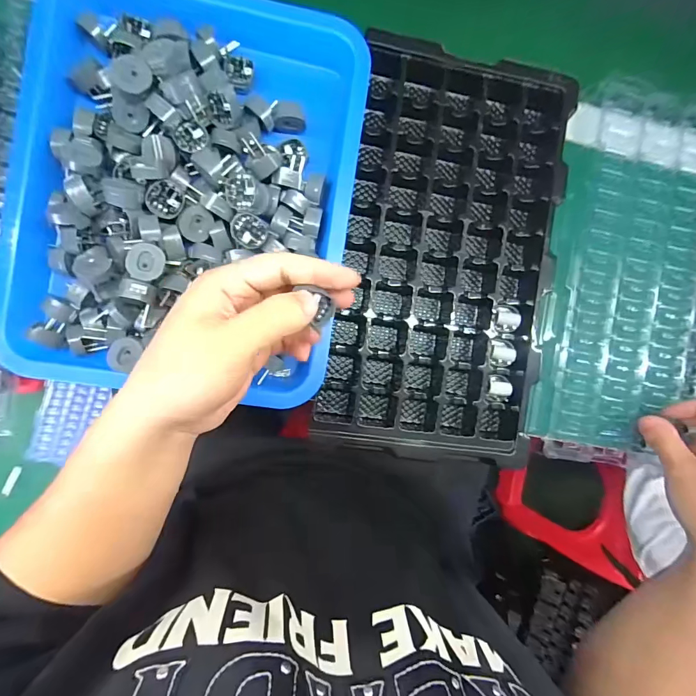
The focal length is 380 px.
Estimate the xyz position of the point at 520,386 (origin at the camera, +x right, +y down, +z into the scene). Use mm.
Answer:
(157, 35, 345)

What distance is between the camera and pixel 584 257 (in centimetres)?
36.6

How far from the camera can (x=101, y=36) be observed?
0.988 feet

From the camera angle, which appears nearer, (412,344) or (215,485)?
(412,344)

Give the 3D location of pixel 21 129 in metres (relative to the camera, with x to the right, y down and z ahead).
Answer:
(-0.247, -0.165, 0.285)

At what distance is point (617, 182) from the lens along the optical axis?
36.6 centimetres

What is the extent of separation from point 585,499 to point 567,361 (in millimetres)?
1036

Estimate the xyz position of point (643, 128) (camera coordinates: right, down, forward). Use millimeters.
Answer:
(284, -211, 363)

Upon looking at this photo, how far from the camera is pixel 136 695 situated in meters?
0.169

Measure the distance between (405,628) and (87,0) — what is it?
1.682 ft

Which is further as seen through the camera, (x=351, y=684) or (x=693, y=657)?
(x=693, y=657)

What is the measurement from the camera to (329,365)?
1.161 feet

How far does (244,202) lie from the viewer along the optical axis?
0.301 m

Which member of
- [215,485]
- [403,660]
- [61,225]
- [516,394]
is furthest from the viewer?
[215,485]

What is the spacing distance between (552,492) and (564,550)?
18.88 inches

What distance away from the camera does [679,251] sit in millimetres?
384

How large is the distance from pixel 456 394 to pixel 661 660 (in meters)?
0.275

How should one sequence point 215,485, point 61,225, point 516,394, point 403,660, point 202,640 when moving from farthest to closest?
1. point 215,485
2. point 516,394
3. point 61,225
4. point 403,660
5. point 202,640

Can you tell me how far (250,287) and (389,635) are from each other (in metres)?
0.231

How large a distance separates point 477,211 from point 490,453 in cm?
23.1

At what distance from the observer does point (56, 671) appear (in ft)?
0.610

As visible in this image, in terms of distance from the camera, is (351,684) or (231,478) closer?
(351,684)

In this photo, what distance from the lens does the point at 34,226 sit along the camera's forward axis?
0.303 m
